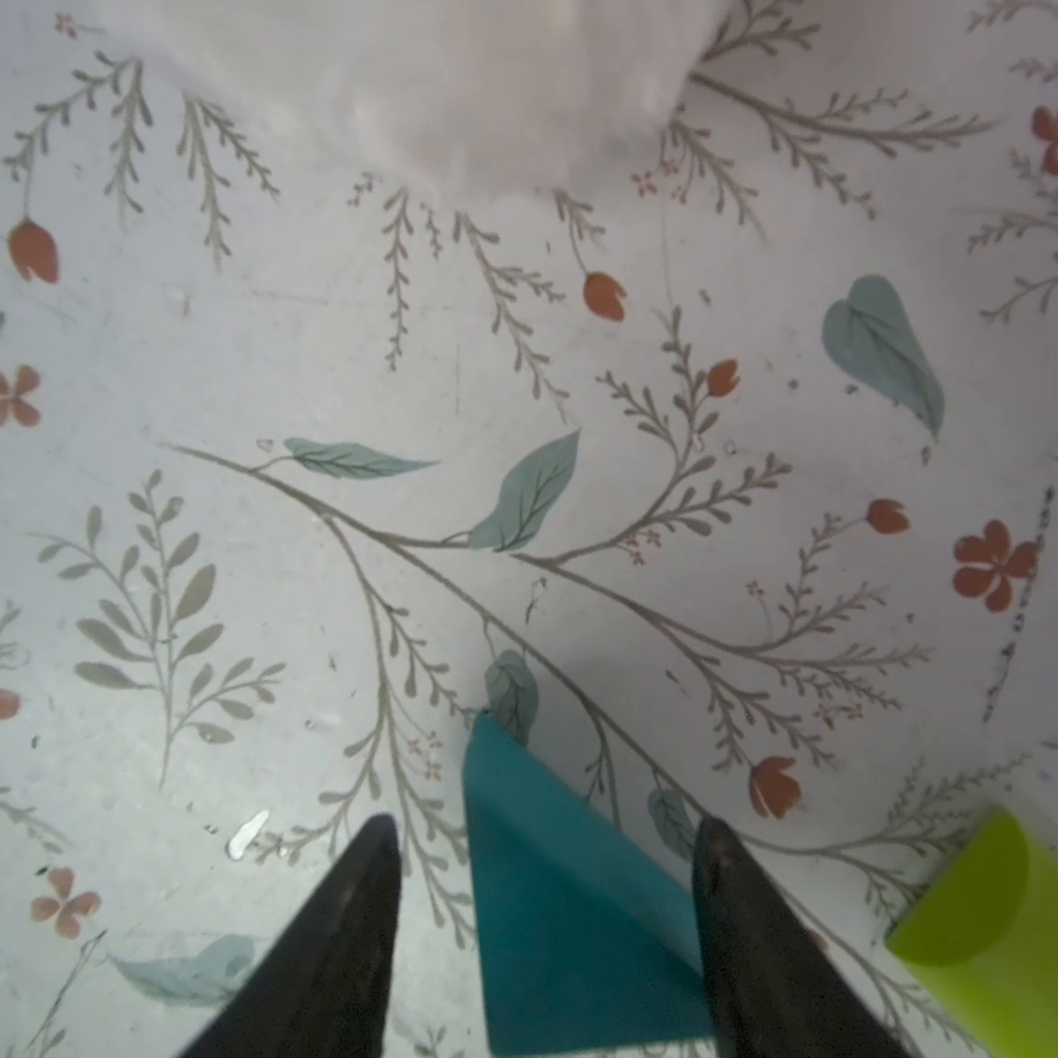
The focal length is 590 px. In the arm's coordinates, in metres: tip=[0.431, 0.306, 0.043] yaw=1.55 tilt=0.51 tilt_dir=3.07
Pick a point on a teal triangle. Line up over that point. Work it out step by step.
Teal triangle: at (557, 916)
Spot straight below the gripper: (546, 797)
Offset right in the image: about 0.001 m
Offset up in the image: about -0.007 m
Image right, in the arm's axes = (cos(yaw), sin(yaw)) = (cos(1.55), sin(1.55)) = (0.021, 1.000)
Image up, in the arm's axes = (-sin(yaw), cos(yaw)) = (-1.000, 0.021)
Move = offset right * image right + offset up * image up = 0.001 * (0.021, 1.000) + (-0.007) * (-1.000, 0.021) = (0.007, 0.001) m
New position = tip + move = (0.431, 0.306) + (0.007, 0.001) = (0.438, 0.307) m
Distance to move = sqrt(0.007^2 + 0.001^2) = 0.007 m
Lined up before moving (within 0.02 m)? 0.007 < 0.02, so yes
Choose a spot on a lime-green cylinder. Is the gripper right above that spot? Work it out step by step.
Lime-green cylinder: at (1027, 945)
Spot straight below the gripper: (546, 797)
Offset right in the image: about 0.084 m
Offset up in the image: about -0.018 m
Image right, in the arm's axes = (cos(yaw), sin(yaw)) = (cos(1.55), sin(1.55)) = (0.021, 1.000)
Image up, in the arm's axes = (-sin(yaw), cos(yaw)) = (-1.000, 0.021)
Move = offset right * image right + offset up * image up = 0.084 * (0.021, 1.000) + (-0.018) * (-1.000, 0.021) = (0.020, 0.084) m
New position = tip + move = (0.431, 0.306) + (0.020, 0.084) = (0.451, 0.390) m
Distance to move = sqrt(0.020^2 + 0.084^2) = 0.086 m
Lined up (within 0.02 m)? 0.086 >= 0.02, so no
